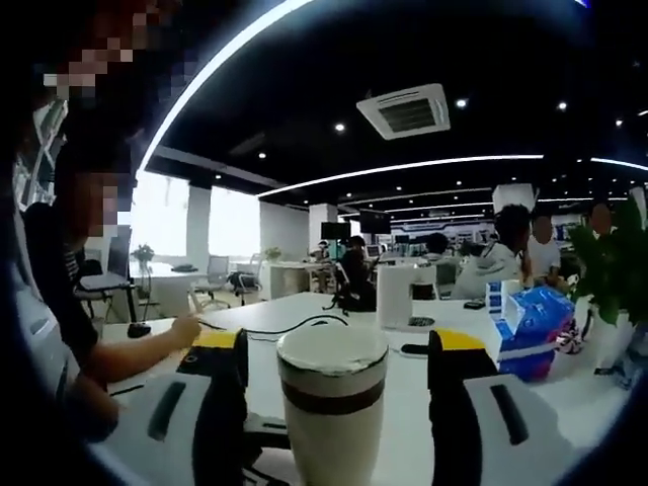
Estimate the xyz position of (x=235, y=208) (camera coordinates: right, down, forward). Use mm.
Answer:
(-2609, -786, 5117)

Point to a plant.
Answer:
[609, 262]

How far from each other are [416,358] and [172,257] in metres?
4.713

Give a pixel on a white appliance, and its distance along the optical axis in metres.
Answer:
(394, 297), 0.661 metres

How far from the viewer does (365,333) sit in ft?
0.368

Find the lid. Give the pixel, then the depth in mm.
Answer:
(331, 349), 96 mm

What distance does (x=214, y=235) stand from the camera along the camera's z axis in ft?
14.753

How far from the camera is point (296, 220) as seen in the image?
239.26 inches

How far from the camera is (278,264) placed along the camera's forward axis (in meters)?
3.938

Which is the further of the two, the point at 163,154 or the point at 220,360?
the point at 163,154

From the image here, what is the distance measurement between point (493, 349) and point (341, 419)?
0.536m

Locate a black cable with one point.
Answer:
[273,331]

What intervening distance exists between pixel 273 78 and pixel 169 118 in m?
1.450

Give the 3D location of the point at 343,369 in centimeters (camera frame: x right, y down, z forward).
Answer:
(0.4, 5.6, 7.9)

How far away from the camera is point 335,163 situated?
435.9cm

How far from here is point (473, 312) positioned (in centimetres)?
70.0

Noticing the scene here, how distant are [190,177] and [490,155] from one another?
640.2 cm

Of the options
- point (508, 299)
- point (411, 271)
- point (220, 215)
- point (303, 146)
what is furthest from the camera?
point (220, 215)

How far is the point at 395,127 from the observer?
99.41 inches

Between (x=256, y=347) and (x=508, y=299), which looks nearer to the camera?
(x=508, y=299)

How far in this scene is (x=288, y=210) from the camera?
6000 millimetres
